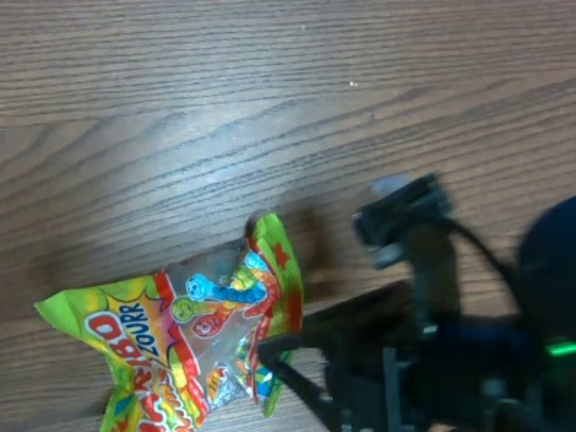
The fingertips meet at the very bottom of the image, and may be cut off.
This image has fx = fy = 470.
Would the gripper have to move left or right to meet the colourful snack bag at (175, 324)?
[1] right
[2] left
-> 2
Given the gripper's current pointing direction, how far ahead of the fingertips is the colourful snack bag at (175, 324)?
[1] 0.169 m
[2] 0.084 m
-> 1
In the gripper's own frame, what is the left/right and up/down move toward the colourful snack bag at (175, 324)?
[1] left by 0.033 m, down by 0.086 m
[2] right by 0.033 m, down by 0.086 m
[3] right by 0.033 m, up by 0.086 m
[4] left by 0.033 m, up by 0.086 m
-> 1
